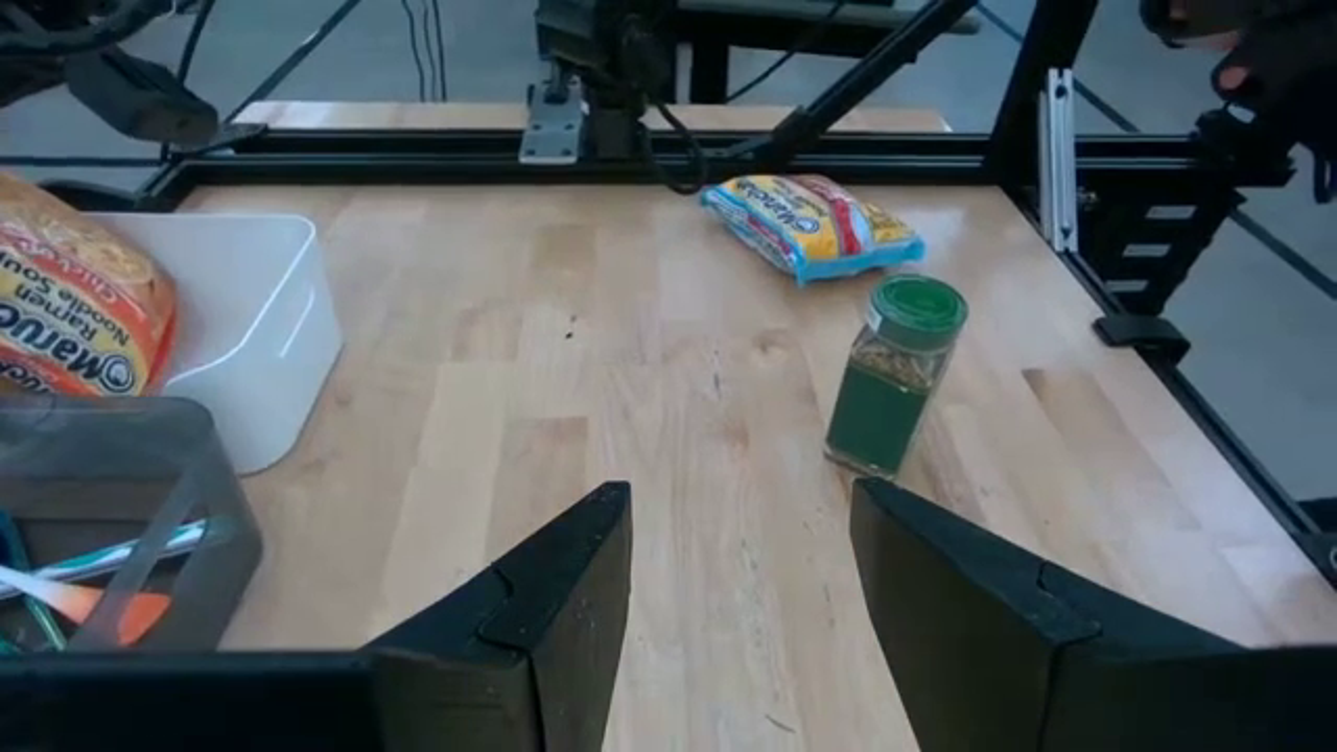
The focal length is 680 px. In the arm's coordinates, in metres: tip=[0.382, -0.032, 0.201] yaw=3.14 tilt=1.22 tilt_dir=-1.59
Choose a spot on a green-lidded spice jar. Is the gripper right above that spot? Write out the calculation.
Green-lidded spice jar: pixel (916, 306)
Where the gripper would land: below the image
Offset right in the image ≈ 0.104 m
Offset up in the image ≈ 0.188 m
Image right, in the arm's axes = (cos(yaw), sin(yaw)) = (cos(3.14), sin(3.14)) = (-1.000, 0.002)
Image up, in the arm's axes = (-sin(yaw), cos(yaw)) = (-0.002, -1.000)
Move = offset right × image right + offset up × image up = 0.104 × (-1.000, 0.002) + 0.188 × (-0.002, -1.000) = (-0.104, -0.188) m
New position = tip + move = (0.382, -0.032) + (-0.104, -0.188) = (0.278, -0.220) m
Length of the move = √((-0.104)² + (-0.188)²) = 0.215 m
Lined up (within 0.02 m)? 0.215 ≥ 0.02, so no
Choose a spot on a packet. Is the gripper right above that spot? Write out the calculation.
Packet: pixel (819, 232)
Where the gripper would land: below the image
Offset right in the image ≈ 0.096 m
Offset up in the image ≈ 0.359 m
Image right, in the arm's axes = (cos(yaw), sin(yaw)) = (cos(3.14), sin(3.14)) = (-1.000, 0.002)
Image up, in the arm's axes = (-sin(yaw), cos(yaw)) = (-0.002, -1.000)
Move = offset right × image right + offset up × image up = 0.096 × (-1.000, 0.002) + 0.359 × (-0.002, -1.000) = (-0.097, -0.359) m
New position = tip + move = (0.382, -0.032) + (-0.097, -0.359) = (0.285, -0.391) m
Length of the move = √((-0.097)² + (-0.359)²) = 0.372 m
Lined up (within 0.02 m)? 0.372 ≥ 0.02, so no
